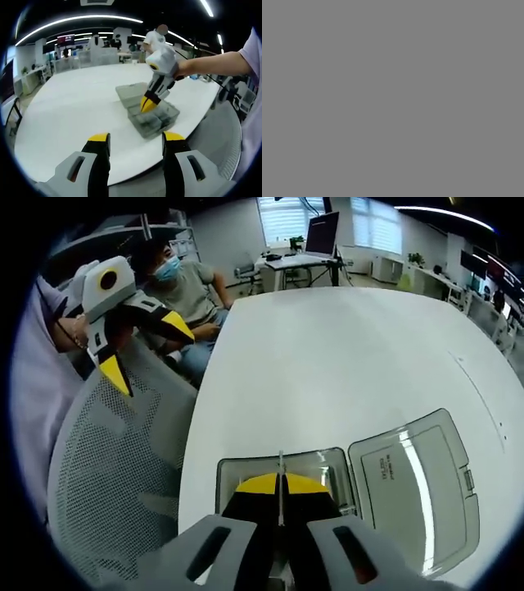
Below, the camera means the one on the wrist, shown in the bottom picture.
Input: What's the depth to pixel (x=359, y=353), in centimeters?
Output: 28.4 cm
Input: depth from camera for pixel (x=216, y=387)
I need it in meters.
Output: 0.281 m
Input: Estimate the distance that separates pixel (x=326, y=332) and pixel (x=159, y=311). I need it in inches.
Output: 12.4 in
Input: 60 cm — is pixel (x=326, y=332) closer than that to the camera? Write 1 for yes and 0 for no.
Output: 1
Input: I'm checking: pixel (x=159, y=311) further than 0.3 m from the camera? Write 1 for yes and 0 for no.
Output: 0
